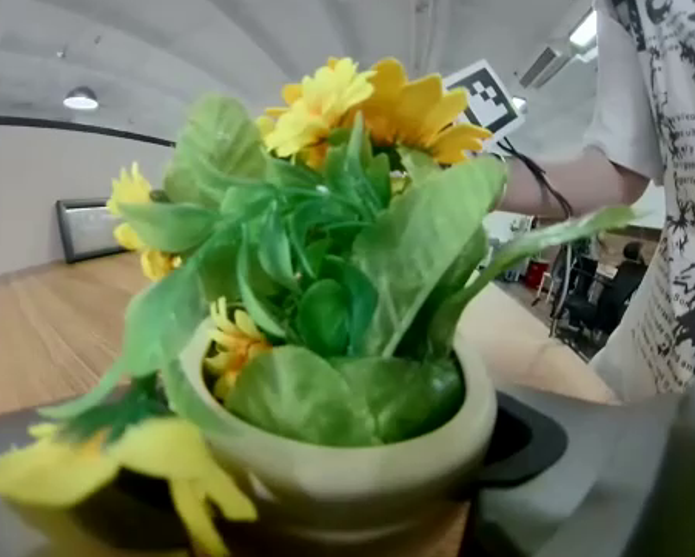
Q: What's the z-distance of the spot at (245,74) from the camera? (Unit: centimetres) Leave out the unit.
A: 328.0
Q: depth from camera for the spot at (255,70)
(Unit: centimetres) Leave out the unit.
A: 318.3
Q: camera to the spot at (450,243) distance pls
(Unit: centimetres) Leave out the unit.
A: 8.3
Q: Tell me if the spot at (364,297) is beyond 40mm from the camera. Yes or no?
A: yes
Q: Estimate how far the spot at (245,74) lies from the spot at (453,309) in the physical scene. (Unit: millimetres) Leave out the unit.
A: 5422
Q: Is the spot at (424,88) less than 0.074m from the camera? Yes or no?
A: no
